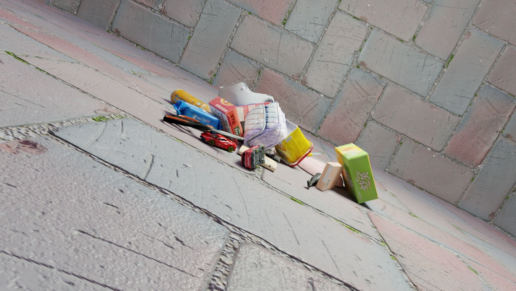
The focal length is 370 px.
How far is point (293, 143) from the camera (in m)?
1.177
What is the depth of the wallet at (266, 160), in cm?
106.5
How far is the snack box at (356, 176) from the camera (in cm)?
126.5
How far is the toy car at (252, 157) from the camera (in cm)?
96.5
